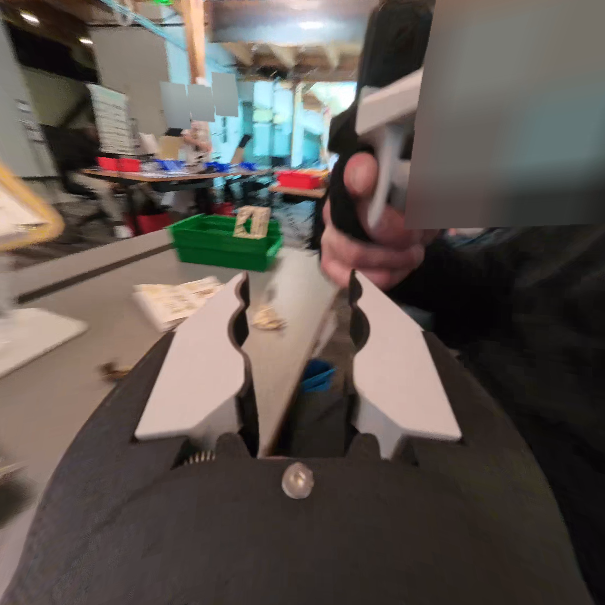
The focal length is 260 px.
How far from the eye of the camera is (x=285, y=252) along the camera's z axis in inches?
35.97

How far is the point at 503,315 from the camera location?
1.010ft

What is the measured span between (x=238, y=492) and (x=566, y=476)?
282 millimetres

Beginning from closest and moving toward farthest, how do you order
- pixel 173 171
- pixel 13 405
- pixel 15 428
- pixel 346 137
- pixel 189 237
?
1. pixel 346 137
2. pixel 15 428
3. pixel 13 405
4. pixel 189 237
5. pixel 173 171

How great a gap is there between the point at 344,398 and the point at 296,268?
47.9 cm

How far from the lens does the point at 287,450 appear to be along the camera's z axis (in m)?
0.318

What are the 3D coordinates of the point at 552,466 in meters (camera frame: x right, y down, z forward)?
(0.200, 0.132, 0.213)

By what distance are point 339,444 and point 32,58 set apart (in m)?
8.228

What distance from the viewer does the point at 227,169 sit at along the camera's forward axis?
11.292ft

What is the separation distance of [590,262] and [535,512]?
0.293 metres

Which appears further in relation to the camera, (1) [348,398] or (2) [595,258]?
(2) [595,258]

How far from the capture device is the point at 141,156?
2669 mm

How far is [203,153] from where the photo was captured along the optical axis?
362.1 centimetres

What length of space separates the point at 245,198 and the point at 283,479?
4.859 m

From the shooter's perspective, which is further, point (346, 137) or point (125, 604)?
point (346, 137)

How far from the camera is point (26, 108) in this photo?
2.188 meters

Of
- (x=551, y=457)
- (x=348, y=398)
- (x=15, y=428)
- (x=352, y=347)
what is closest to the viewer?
(x=348, y=398)

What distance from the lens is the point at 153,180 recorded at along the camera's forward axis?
7.256 feet

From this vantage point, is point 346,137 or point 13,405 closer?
point 346,137

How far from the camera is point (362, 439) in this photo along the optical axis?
0.059 metres

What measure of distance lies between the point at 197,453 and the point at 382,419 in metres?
0.047

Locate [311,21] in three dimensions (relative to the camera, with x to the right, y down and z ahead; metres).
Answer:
(0.102, -3.727, 3.414)

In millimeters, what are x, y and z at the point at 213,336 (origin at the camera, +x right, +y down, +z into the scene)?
(-31, 12, 89)
